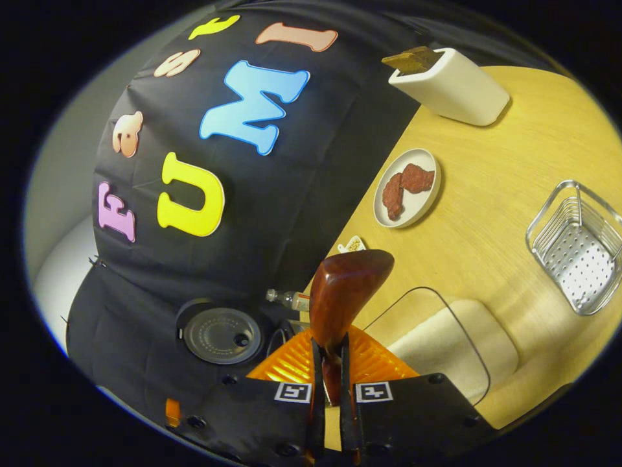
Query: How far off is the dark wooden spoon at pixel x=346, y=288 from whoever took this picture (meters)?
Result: 0.083
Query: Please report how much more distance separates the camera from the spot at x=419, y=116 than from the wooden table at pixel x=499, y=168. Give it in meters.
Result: 0.267
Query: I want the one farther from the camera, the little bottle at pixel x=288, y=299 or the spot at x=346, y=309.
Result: little bottle at pixel x=288, y=299
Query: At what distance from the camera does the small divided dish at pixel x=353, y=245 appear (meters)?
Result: 0.582
